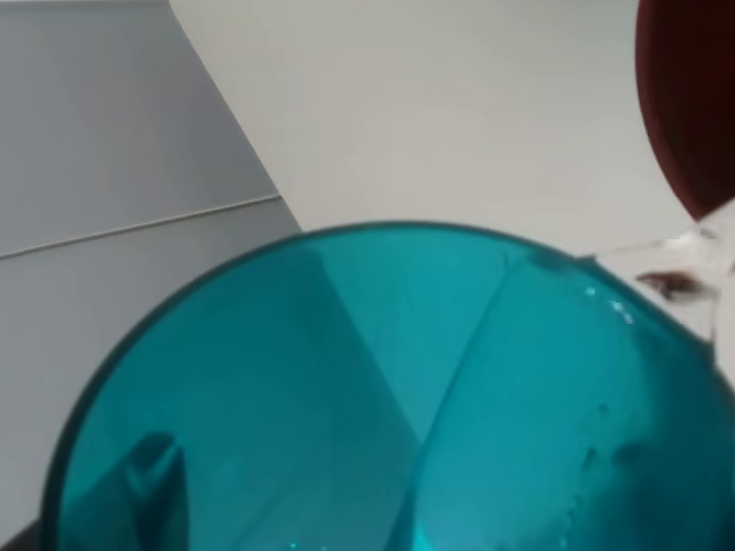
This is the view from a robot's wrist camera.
[request] From the camera, how far is the spot at pixel (119,183)? Use cm. Number only.
[reply] 58.5
[request] From the camera, how far is the spot at pixel (374,202)? Use cm. Number only.
[reply] 42.7
[request] From the camera, how far is the spot at pixel (497,41)? Use cm. Number only.
[reply] 31.2
[request] From the camera, how far is the spot at pixel (81,16)? Use cm. Number only.
[reply] 64.7
